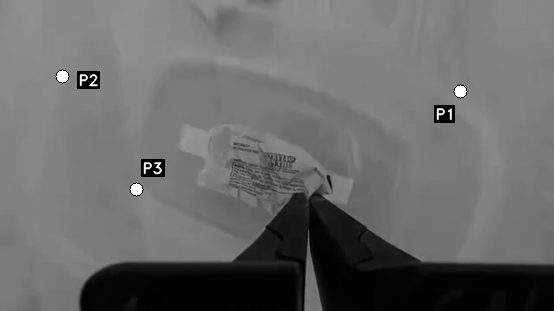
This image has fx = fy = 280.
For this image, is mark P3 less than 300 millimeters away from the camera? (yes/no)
yes
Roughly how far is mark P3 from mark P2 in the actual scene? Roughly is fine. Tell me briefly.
Straight line: 60 millimeters.
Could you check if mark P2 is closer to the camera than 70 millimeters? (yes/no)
no
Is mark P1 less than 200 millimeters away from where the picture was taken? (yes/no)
yes
